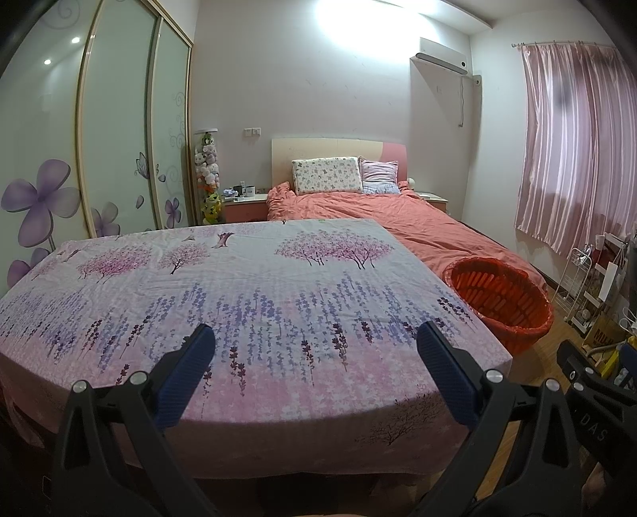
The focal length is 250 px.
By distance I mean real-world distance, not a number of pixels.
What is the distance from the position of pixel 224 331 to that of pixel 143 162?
1.68 meters

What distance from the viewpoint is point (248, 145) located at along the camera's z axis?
2228mm

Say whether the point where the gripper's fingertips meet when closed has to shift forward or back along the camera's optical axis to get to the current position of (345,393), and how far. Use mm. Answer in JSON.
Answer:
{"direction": "forward", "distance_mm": 88}

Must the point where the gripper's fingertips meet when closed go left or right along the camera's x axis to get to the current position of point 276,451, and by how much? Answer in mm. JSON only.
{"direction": "left", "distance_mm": 40}

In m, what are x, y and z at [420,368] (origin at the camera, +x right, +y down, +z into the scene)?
(0.117, 0.123, 0.242)

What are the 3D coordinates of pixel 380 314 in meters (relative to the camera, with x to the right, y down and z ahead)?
(0.089, 0.077, 0.334)

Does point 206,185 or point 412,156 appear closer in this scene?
point 206,185

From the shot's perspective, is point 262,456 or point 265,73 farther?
point 265,73

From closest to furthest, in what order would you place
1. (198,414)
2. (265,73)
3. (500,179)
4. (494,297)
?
(198,414), (494,297), (265,73), (500,179)

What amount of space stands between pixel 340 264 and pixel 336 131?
2304mm

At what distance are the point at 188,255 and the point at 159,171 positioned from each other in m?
1.54

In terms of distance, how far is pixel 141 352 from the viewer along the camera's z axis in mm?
236

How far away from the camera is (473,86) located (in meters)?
2.20

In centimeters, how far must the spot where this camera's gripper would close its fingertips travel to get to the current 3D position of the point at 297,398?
13.1

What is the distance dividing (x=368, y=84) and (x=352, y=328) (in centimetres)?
275.6

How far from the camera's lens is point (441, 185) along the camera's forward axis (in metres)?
2.79

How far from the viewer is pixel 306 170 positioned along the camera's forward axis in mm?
2211

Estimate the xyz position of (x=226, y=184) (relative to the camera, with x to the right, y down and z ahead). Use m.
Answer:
(-0.951, -0.793, 2.351)

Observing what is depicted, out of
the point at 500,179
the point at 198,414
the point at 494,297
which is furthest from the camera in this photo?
the point at 500,179

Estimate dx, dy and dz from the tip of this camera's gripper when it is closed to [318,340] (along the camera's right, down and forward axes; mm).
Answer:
(2, 63, 158)

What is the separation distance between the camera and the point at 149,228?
4.771 feet

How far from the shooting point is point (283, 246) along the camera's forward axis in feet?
1.77

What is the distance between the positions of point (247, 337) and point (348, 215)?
4.922 feet

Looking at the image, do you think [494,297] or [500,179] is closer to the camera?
[494,297]

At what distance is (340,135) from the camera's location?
2.35m

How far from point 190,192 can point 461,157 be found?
3331 mm

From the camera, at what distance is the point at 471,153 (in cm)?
264.8
